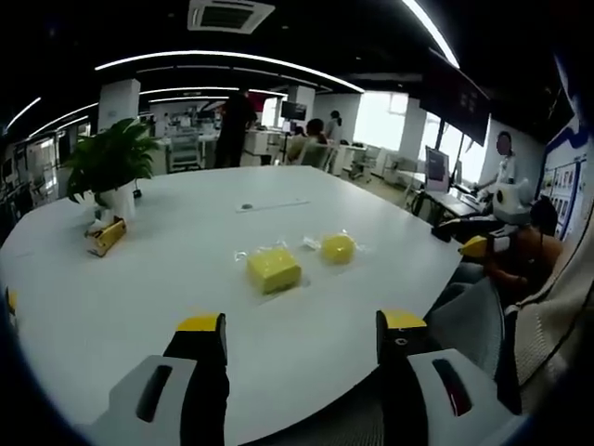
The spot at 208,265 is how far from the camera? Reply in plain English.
From the lens, the spot at 208,265 is about 0.39 m away.
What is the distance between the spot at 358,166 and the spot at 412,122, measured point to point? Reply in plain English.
The distance separating the spot at 358,166 and the spot at 412,122 is roughly 1.94 m.
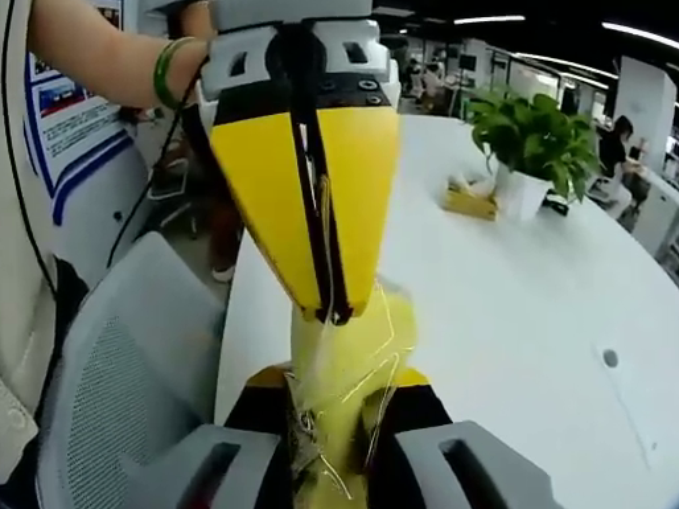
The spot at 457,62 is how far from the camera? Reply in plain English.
From the lens, the spot at 457,62 is about 4.25 m away.
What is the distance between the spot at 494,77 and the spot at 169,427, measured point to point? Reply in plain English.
The distance separating the spot at 494,77 and the spot at 169,427 is roughly 6.40 m.
